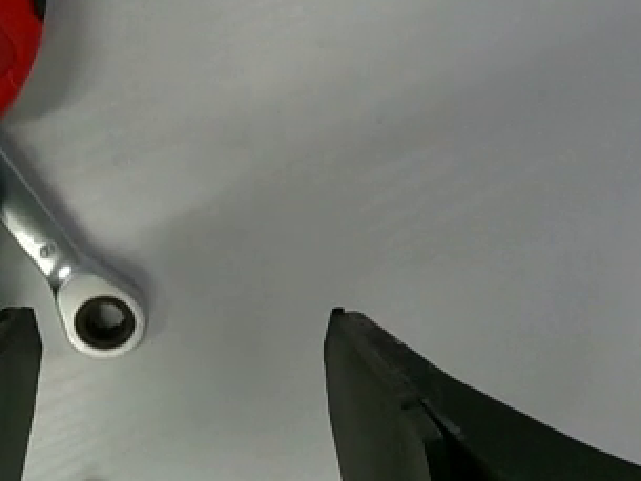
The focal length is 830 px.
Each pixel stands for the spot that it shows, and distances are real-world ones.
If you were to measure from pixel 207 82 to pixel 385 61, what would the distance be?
0.037 m

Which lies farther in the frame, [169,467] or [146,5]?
[169,467]

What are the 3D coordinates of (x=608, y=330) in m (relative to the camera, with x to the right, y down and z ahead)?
(0.067, 0.021, 0.209)

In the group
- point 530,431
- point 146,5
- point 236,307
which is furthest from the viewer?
point 236,307

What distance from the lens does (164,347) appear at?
0.188m

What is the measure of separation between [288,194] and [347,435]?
6.5 centimetres

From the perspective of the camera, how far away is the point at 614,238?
0.201m

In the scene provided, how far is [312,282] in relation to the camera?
190 mm

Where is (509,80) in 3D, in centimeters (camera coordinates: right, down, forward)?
(3.9, -3.4, 18.2)

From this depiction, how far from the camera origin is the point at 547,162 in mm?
191

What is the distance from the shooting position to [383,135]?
181 millimetres

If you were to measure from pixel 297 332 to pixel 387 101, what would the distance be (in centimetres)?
5.6

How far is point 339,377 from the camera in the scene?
0.457 ft

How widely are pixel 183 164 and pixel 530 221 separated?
7.9cm

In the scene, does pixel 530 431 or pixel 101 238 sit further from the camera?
pixel 101 238

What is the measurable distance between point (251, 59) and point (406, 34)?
32 millimetres

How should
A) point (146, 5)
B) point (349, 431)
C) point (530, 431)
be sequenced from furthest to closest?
point (146, 5), point (349, 431), point (530, 431)

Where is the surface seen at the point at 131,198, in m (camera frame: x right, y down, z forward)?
(-0.041, -0.009, 0.174)

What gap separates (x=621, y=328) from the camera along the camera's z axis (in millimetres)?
210

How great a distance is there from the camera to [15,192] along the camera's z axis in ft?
0.548

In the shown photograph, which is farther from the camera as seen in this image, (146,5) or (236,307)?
(236,307)

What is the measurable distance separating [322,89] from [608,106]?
0.205 feet

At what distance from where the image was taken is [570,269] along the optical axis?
0.661 ft
